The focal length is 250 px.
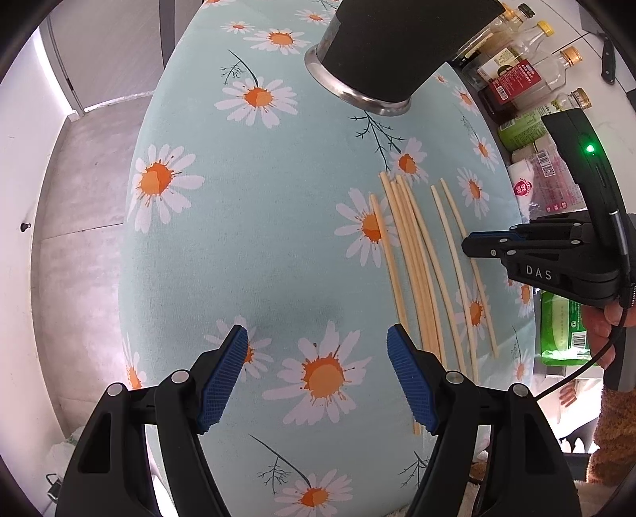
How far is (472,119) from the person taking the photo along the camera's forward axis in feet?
0.861

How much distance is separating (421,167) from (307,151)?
0.108 m

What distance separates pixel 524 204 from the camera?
0.819 feet

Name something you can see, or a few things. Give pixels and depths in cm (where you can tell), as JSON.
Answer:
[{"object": "grey floor", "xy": [80, 199]}, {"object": "chopsticks", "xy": [419, 259], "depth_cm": 17.4}]

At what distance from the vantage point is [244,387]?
123mm

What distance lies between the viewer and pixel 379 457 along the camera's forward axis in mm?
142

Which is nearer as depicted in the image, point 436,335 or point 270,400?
point 270,400

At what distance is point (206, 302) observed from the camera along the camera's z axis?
0.124m

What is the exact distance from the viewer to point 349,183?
166 mm

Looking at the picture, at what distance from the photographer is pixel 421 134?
20.7 cm

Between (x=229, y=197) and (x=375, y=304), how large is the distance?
115 mm

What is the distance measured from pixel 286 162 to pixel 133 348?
15.0 centimetres

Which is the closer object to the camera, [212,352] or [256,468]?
[212,352]

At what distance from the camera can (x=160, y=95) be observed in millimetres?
125

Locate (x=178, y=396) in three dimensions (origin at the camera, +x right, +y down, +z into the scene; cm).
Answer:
(-4.5, 4.1, 6.1)

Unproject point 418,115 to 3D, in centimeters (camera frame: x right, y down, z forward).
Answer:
(10.6, -16.2, 21.3)

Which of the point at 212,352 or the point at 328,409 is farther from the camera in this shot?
the point at 328,409

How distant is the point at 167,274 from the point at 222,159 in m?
0.078
